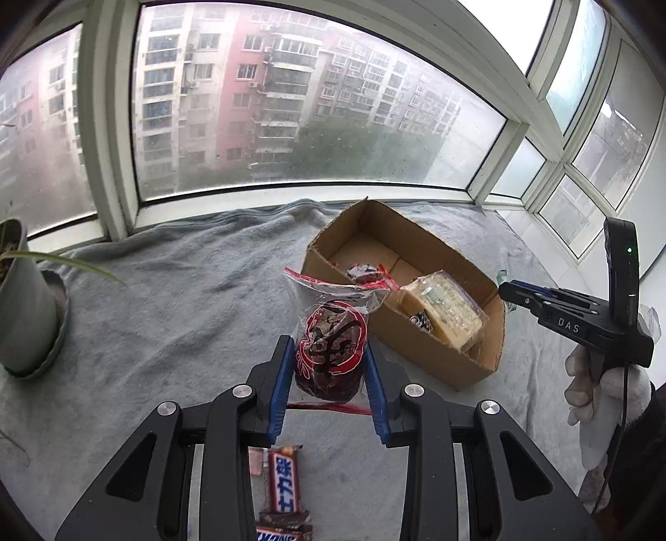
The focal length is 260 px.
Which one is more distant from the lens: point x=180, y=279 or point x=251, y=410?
point x=180, y=279

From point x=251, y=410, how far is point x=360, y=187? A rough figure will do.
about 46 cm

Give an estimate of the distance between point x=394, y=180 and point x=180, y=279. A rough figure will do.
about 46 cm

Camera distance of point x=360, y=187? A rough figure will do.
about 47 cm

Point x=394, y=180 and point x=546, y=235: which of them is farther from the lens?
point x=546, y=235

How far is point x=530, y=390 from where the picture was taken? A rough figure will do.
about 28 cm

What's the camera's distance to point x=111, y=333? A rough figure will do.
about 19 cm

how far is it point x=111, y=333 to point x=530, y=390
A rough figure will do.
about 57 cm

